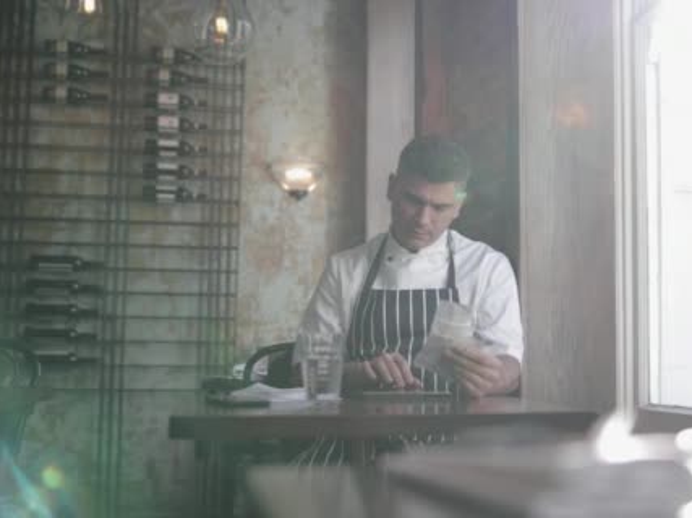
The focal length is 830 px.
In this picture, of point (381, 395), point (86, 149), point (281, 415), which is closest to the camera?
point (281, 415)

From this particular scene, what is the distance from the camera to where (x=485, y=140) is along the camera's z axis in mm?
4367

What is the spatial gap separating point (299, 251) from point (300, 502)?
595 cm

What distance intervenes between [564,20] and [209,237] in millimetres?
3402

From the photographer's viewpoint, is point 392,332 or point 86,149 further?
point 86,149

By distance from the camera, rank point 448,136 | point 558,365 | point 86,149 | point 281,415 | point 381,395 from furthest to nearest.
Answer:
1. point 86,149
2. point 448,136
3. point 558,365
4. point 381,395
5. point 281,415

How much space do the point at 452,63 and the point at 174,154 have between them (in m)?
2.20

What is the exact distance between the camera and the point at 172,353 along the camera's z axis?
607 centimetres

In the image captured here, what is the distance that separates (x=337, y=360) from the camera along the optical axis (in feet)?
7.72

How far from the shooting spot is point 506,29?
4.13 meters

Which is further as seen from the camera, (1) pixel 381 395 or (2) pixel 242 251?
(2) pixel 242 251

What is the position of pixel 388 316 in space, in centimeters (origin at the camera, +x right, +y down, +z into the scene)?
(18, 24, 345)

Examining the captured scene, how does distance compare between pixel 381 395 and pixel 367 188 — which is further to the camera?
pixel 367 188

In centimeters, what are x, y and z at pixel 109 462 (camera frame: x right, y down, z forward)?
(-167, 144, 592)

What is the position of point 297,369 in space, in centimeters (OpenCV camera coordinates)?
(-18, 41, 306)

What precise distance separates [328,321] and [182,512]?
9.66ft

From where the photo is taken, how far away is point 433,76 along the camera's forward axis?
546 cm

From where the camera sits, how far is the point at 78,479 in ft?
19.4

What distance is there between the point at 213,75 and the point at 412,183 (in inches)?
128

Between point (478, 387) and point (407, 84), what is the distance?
158 inches

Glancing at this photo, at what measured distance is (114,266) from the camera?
6.03 metres

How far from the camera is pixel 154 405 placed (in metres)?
6.01

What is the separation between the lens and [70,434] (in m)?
5.95
